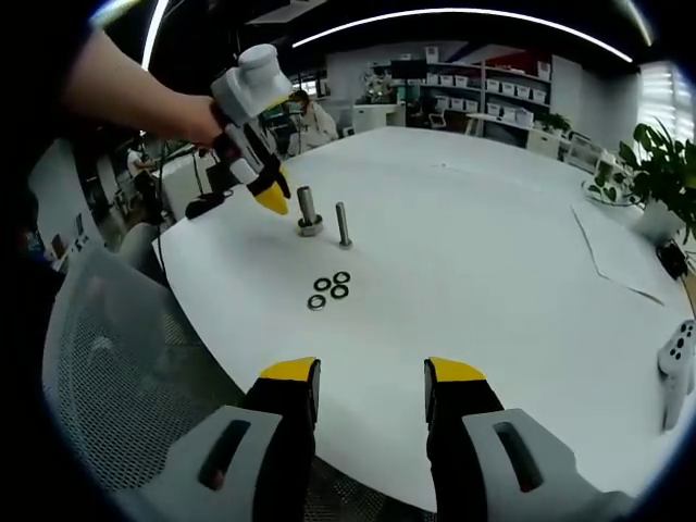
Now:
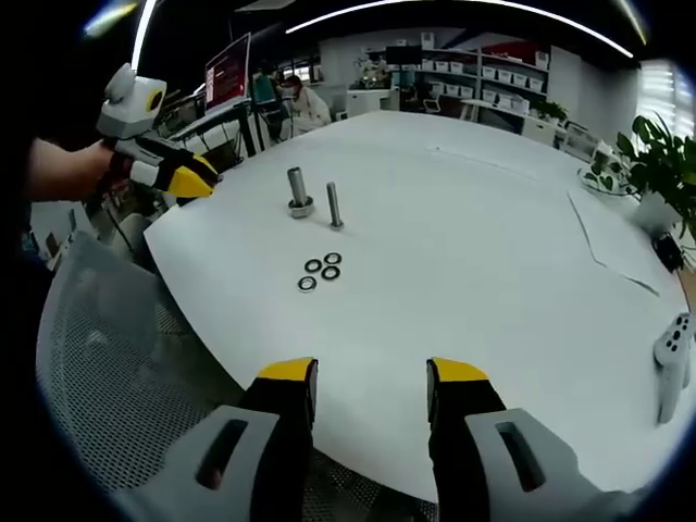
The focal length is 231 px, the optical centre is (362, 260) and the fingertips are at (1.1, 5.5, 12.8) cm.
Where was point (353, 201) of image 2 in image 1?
[362, 221]
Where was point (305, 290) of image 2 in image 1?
[315, 308]
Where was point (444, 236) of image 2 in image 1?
[450, 254]
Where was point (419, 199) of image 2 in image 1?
[426, 217]
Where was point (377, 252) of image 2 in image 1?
[385, 271]
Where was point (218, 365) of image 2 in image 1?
[225, 376]
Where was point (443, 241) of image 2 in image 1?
[449, 259]
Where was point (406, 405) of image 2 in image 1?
[406, 411]
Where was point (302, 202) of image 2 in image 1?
[312, 221]
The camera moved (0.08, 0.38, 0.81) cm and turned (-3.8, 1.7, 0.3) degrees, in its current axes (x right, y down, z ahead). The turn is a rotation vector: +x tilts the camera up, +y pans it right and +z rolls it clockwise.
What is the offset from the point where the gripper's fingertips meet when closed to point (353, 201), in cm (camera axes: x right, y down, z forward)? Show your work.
In image 1: (362, 221)
Lens distortion: small
Without the rotation = (362, 221) rotated by (3.8, -1.7, -0.3) degrees = (355, 205)
Disparity in y = 205 − 201 = 4 px, too small to triangulate
Depth ≈ 32.8 cm
Right of the camera ≈ -1.2 cm
Down from the camera ≈ -8.6 cm
Offset = (right, down, depth) − fingertips = (-1.2, -8.6, 32.8) − (1.1, 5.5, 12.8) = (-2.3, -14.1, 20.0) cm
Between the fingers? no
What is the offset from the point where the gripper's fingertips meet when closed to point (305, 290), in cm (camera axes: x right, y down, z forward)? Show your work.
In image 1: (315, 308)
Lens distortion: small
Without the rotation = (315, 308) rotated by (3.8, -1.7, -0.3) degrees = (309, 293)
Disparity in x = 309 − 305 = 4 px, too small to triangulate
Depth ≈ 21.6 cm
Right of the camera ≈ -5.5 cm
Down from the camera ≈ 2.9 cm
Offset = (right, down, depth) − fingertips = (-5.5, 2.9, 21.6) − (1.1, 5.5, 12.8) = (-6.6, -2.6, 8.8) cm
Between the fingers? no
